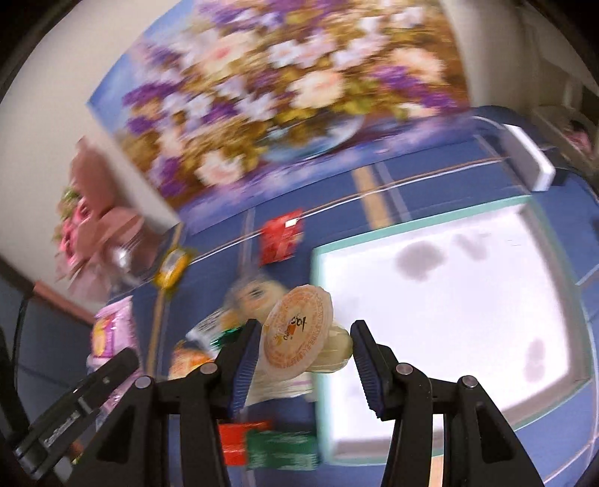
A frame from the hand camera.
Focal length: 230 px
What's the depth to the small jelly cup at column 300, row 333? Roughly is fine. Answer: Around 9 centimeters.
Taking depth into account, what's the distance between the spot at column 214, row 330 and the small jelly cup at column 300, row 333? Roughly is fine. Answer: 21 centimeters or so.
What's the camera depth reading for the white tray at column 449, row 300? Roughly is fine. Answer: 20 centimeters, roughly.
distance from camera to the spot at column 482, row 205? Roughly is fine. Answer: 19 centimeters from the camera.
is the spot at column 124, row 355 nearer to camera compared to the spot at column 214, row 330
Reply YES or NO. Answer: YES.
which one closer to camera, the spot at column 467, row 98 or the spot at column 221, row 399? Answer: The spot at column 221, row 399 is closer to the camera.
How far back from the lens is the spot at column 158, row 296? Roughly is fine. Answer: About 41 centimeters.
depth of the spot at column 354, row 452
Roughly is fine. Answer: 16 centimeters, roughly.
